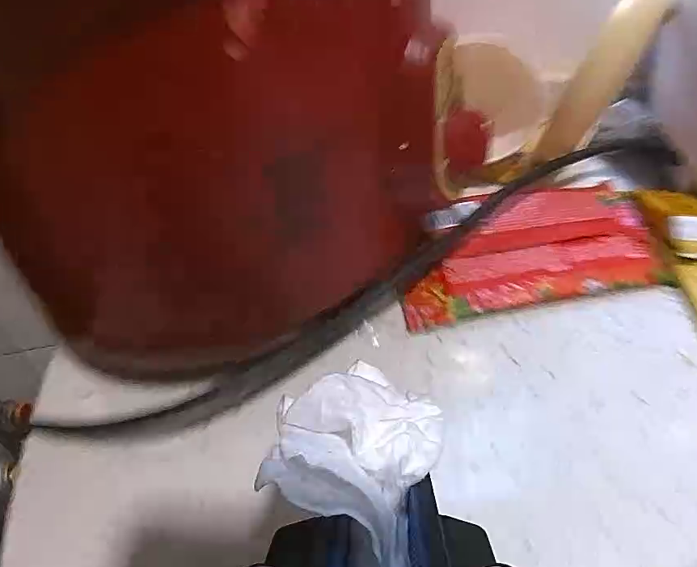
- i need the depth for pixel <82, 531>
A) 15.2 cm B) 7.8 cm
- A
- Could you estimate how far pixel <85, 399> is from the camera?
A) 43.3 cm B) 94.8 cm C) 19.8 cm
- C
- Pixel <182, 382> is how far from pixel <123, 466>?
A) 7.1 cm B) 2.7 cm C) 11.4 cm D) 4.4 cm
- D
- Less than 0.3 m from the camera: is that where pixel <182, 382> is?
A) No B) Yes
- B
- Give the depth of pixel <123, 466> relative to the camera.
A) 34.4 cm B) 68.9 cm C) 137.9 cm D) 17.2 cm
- D
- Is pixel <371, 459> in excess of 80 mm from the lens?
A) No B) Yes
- B
